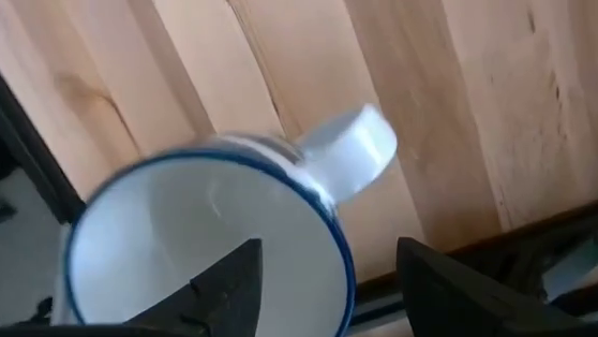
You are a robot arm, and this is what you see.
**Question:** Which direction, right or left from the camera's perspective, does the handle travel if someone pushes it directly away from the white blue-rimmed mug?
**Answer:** Right.

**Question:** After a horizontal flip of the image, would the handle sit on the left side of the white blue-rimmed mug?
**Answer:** Yes.

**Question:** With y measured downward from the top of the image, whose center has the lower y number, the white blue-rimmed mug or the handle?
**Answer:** The handle.

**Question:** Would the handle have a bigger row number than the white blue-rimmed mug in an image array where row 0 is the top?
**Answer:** No.

